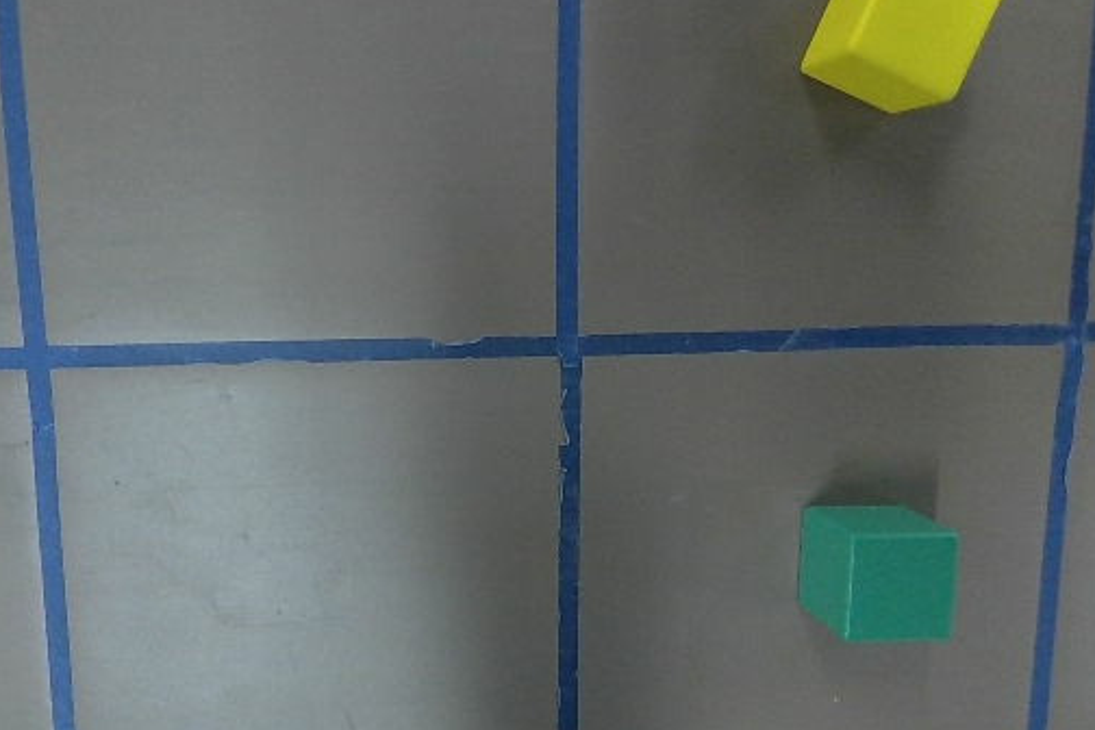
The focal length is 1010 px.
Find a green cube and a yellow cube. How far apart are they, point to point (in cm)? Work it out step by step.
Green cube: at (878, 572), depth ≈ 43.7 cm
Yellow cube: at (904, 27), depth ≈ 40.1 cm
Gap in the image plane ≈ 22.4 cm
Depth gap = 43.7 − 40.1 = 3.6 cm
Total distance = √(gap in the image plane² + depth gap²) = √(22.4² + 3.6²) = 22.7 cm
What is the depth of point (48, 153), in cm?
43.9
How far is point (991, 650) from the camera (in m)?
0.50
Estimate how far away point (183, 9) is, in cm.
43.2
